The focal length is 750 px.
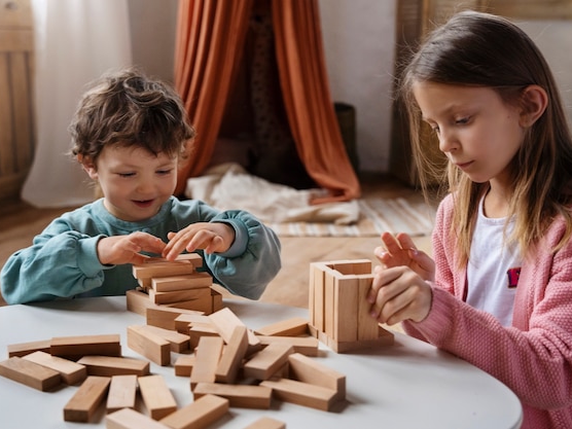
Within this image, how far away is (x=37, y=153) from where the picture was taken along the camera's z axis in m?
3.68

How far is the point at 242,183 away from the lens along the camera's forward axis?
3686 millimetres

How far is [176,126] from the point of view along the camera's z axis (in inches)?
52.9

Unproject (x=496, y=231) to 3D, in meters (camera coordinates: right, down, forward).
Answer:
(0.33, 0.03, 1.18)

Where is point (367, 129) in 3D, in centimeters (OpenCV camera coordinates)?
(52, -54, 473)

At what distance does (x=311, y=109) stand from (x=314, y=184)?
1.37ft

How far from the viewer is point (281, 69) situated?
3829mm

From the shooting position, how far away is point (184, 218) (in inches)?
55.1

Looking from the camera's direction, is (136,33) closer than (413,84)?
No

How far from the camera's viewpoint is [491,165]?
1077 millimetres

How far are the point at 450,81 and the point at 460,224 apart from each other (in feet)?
0.94

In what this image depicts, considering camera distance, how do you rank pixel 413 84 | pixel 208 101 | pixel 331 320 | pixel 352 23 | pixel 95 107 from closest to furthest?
pixel 331 320
pixel 413 84
pixel 95 107
pixel 208 101
pixel 352 23

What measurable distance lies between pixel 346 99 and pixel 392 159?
488mm

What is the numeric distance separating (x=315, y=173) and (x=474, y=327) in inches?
114

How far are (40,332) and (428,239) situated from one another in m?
2.33

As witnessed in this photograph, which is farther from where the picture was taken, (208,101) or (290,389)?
(208,101)

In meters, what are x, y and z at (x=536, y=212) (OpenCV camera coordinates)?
(0.36, 0.00, 1.08)

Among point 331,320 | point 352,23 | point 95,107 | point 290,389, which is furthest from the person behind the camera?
point 352,23

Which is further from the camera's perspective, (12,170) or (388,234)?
(12,170)

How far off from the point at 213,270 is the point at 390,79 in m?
3.53

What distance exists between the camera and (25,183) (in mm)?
3723

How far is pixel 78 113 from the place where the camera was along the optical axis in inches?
55.4

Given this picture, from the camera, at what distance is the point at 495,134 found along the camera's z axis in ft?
3.50
